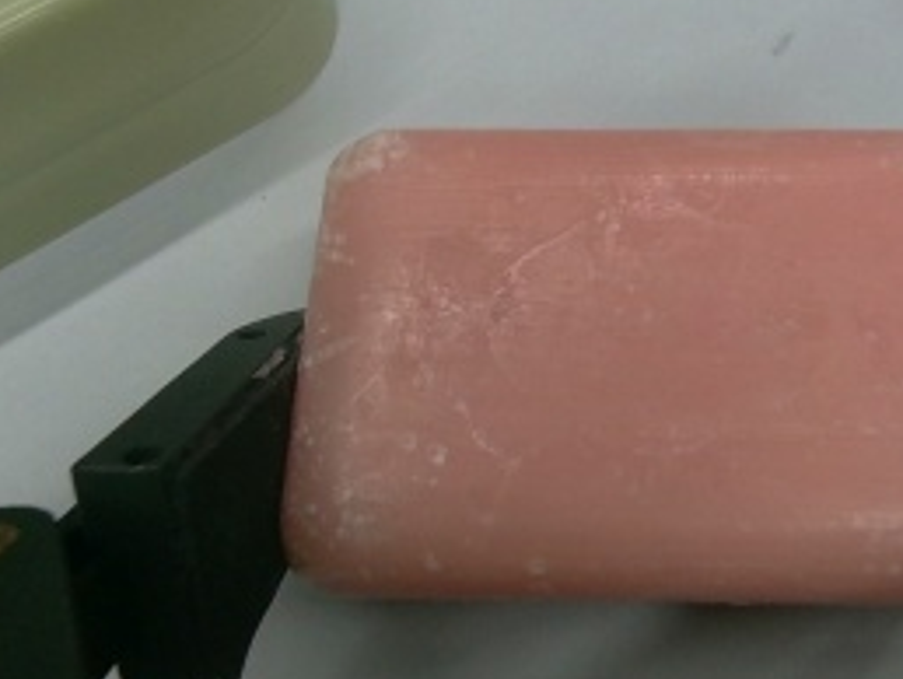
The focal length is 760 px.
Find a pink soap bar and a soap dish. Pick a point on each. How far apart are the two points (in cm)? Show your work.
Pink soap bar: at (663, 390), depth ≈ 7.1 cm
Soap dish: at (71, 29), depth ≈ 9.1 cm
Difference in the image plane ≈ 8.0 cm
Depth difference = 9.1 − 7.1 = 2.0 cm
Total distance = √(difference in the image plane² + depth difference²) = √(8.0² + 2.0²) = 8.2 cm
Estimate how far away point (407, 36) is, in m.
0.129
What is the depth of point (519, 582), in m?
0.068
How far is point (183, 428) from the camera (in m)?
0.064
